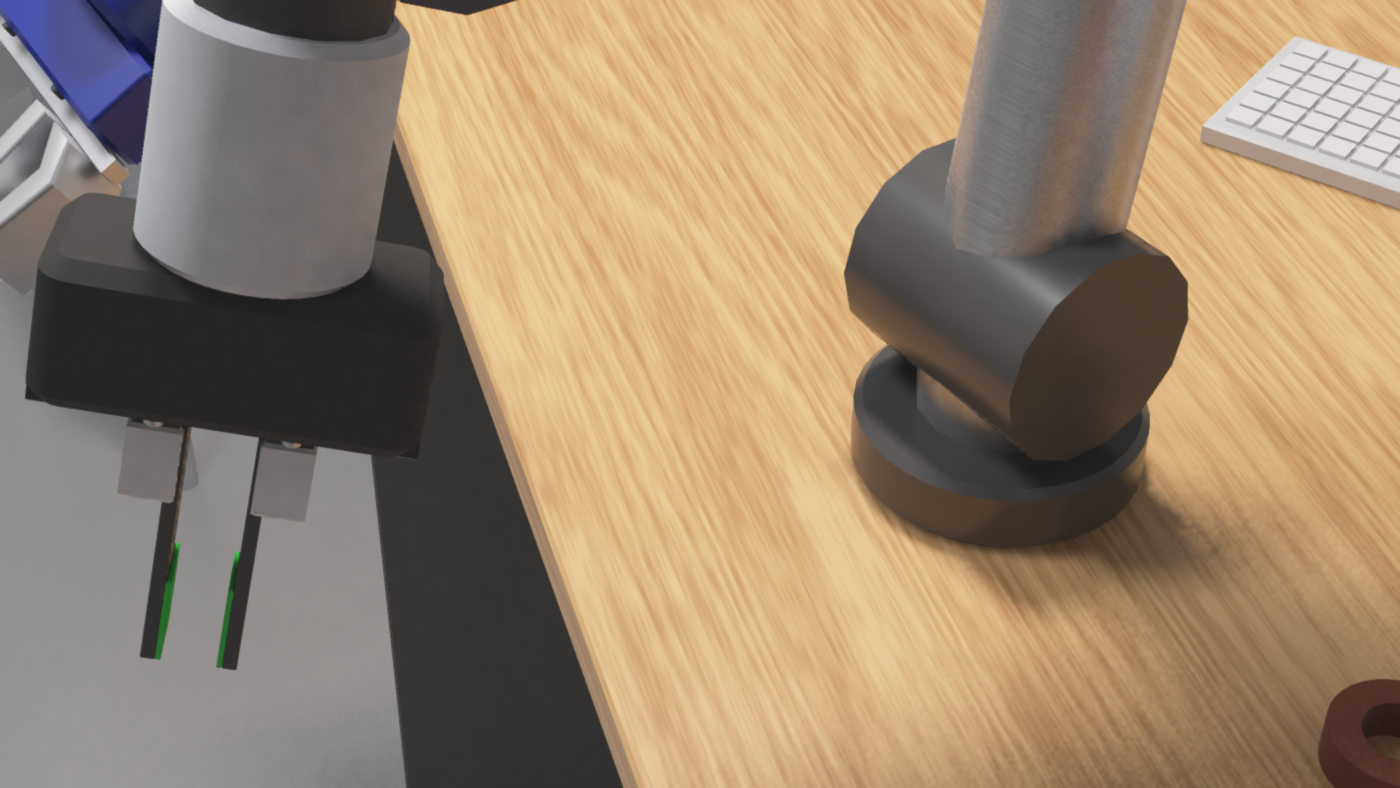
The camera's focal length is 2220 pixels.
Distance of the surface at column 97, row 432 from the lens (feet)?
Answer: Approximately 8.1 ft.
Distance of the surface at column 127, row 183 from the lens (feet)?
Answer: Approximately 7.0 ft.
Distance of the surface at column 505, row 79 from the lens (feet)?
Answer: Approximately 4.4 ft.
